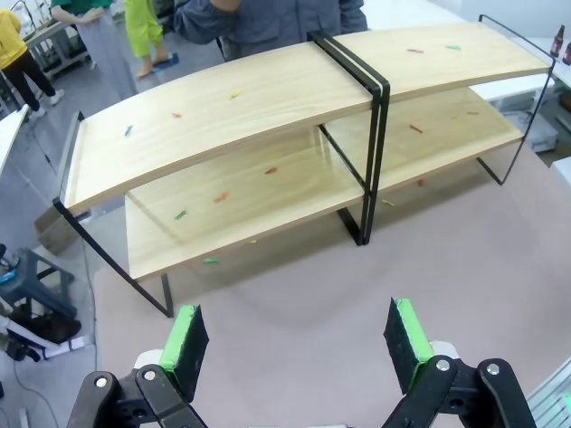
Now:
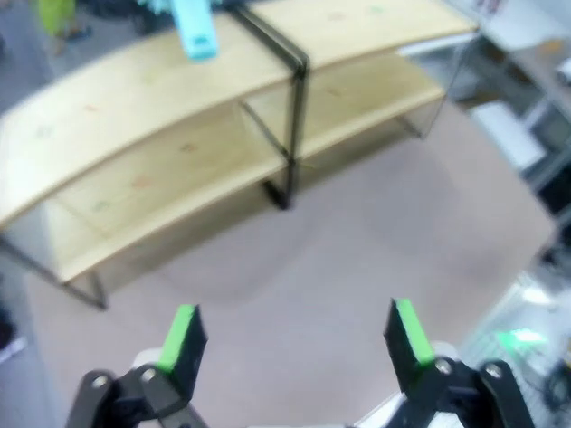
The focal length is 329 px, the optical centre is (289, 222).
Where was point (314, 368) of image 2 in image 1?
[366, 406]
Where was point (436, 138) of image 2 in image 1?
[516, 184]
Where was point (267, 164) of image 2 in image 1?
[346, 194]
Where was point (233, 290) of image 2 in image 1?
[297, 317]
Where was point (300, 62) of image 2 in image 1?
[379, 88]
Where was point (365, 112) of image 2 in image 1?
[444, 150]
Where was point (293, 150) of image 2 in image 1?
[371, 183]
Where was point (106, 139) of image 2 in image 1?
[188, 145]
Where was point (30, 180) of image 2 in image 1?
[110, 173]
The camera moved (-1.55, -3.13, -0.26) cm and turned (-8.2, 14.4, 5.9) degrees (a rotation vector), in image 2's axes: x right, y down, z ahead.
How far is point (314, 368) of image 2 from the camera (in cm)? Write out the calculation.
Match in image 1: (366, 406)
Lens distortion: too large to triangulate
Estimated depth ≈ 53.5 cm
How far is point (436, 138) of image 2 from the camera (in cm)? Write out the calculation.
Match in image 1: (516, 184)
Lens distortion: too large to triangulate
Estimated depth ≈ 77.9 cm
